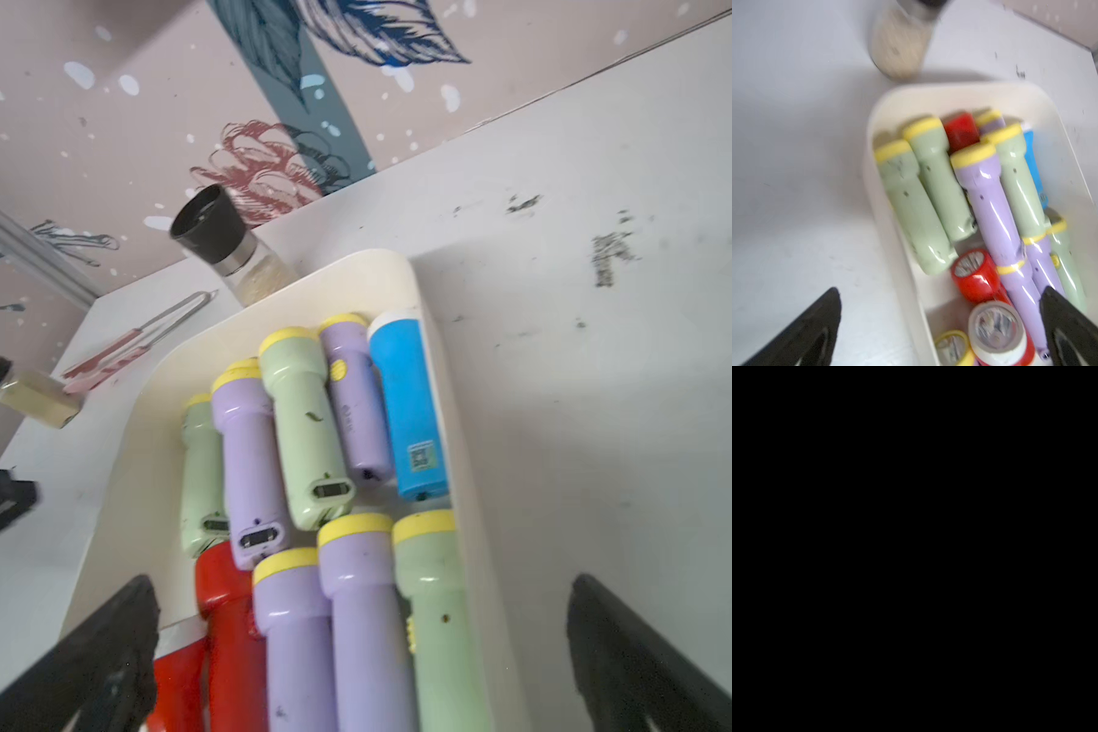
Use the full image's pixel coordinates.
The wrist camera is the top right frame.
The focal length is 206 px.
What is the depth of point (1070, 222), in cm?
28.1
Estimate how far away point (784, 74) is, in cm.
19.5
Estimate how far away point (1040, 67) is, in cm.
43.0
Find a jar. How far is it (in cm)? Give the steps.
Location: (897, 47)
Endpoints: (873, 19), (929, 43)
Size in the image = √((929 − 873)² + (43 − 19)²) = 61 px
Real size ≈ 6.5 cm
Distance from the camera = focal length × real size / size in the image = 206 × 6.5 / 61 = 22.0 cm
